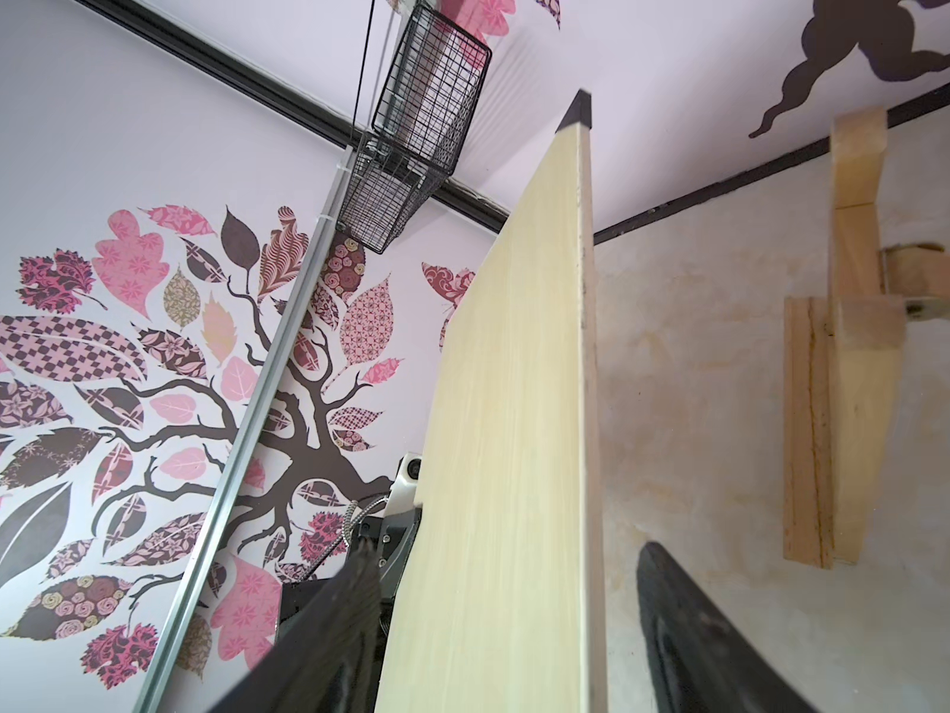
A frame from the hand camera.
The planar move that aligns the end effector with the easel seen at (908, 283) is 5.6 in right and 1.6 in up.
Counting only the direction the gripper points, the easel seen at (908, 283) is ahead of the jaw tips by 3.0 in.
